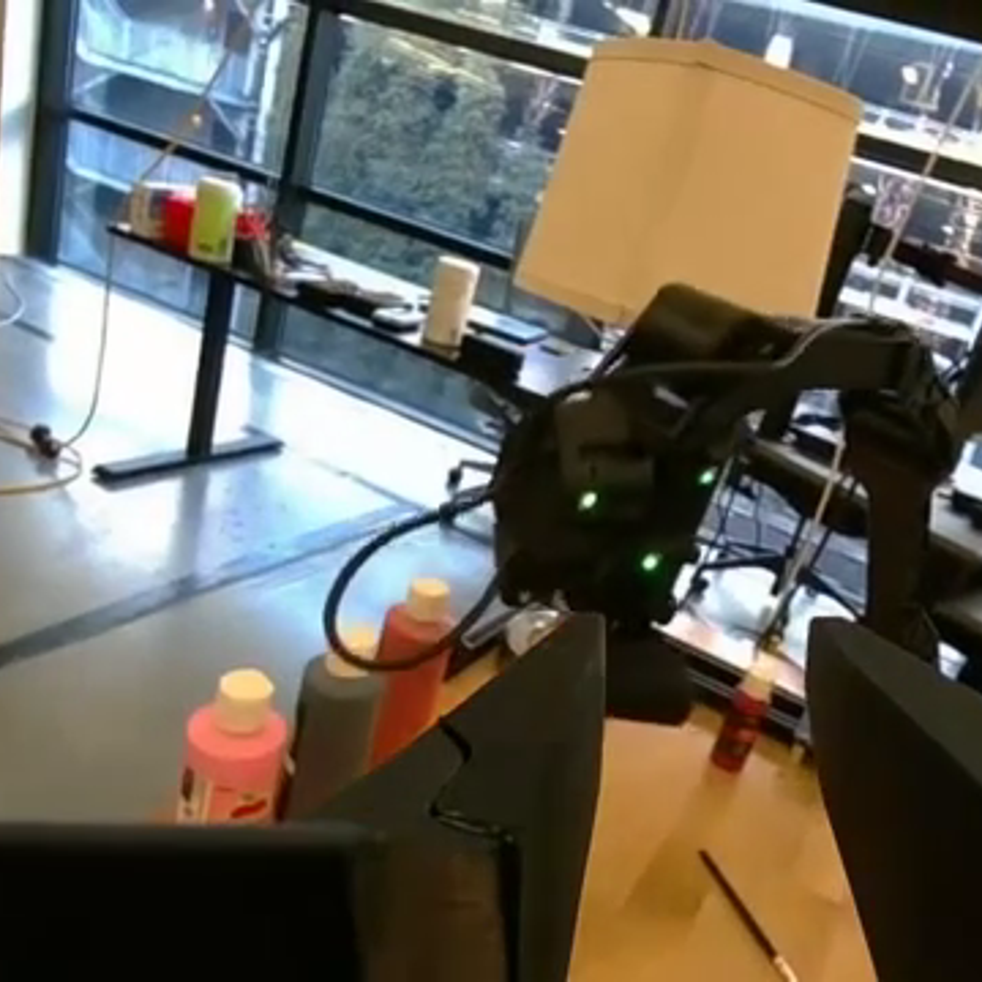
**With pixel columns counted from the left edge, is the centre column minus the white cap at (246, 691)'s column positive or negative? Format: JSON**
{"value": "positive"}

**With the camera's rightward direction counted as positive, is the sideways correction the gripper needs to line up with the bottle at (235, 759) positive or negative? Format: JSON**
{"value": "negative"}

**If something struck the white cap at (246, 691) on its right as seen in the photo, would the white cap at (246, 691) move toward the edge or the middle of the frame? Format: JSON**
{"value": "the edge"}

